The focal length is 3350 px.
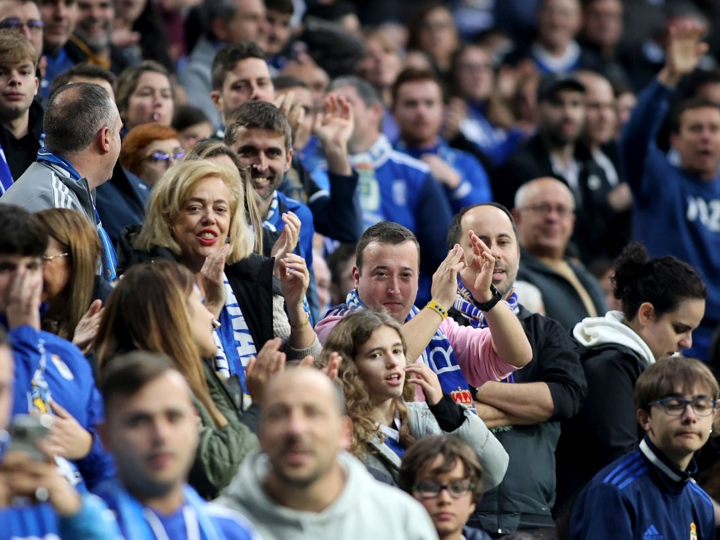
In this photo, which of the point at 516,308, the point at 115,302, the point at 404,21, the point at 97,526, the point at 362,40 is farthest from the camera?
the point at 404,21

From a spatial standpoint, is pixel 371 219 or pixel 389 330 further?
pixel 371 219

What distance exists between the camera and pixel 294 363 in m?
12.2

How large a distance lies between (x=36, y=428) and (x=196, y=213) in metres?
4.24

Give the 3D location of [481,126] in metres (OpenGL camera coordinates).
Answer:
(0.84, 0.99, -23.04)

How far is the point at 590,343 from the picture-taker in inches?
546

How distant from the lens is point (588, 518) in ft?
38.0

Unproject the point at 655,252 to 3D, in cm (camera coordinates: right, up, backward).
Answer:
(167, 10, -1891)

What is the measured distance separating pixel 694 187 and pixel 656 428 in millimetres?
7279

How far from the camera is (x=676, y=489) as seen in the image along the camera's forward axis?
11.9 metres

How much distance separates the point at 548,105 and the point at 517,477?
7.29 m

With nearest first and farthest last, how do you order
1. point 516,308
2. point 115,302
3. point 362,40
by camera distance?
1. point 115,302
2. point 516,308
3. point 362,40

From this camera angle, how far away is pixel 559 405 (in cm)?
1304

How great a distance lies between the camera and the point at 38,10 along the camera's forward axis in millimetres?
16092

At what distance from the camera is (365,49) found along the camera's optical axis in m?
20.9

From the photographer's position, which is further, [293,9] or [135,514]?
[293,9]

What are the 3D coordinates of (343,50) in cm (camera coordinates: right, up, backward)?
(-10, 135, -2066)

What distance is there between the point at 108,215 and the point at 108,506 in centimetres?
575

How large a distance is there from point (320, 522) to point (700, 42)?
11497 millimetres

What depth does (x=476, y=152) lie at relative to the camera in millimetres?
20946

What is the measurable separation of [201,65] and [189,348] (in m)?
9.28

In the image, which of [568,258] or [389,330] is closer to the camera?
[389,330]

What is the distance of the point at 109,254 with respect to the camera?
12.6 m
